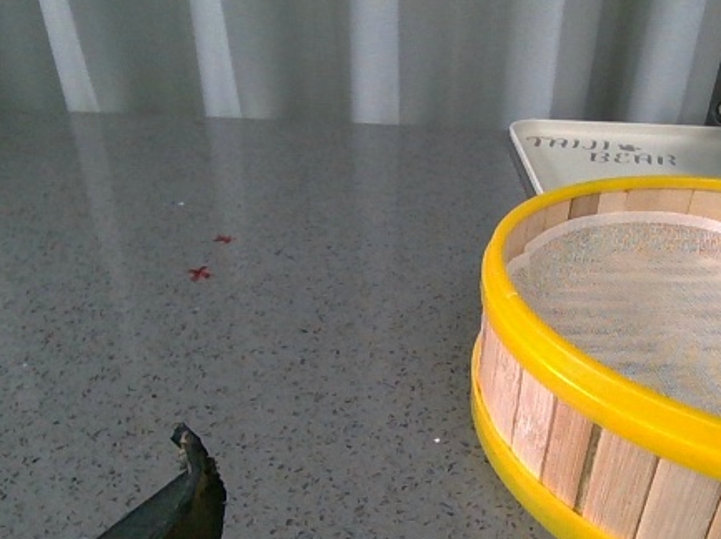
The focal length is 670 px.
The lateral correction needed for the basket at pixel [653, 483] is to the right.
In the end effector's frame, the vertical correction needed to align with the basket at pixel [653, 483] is 5.6 centimeters down.
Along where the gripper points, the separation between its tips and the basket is 6.3 centimeters.
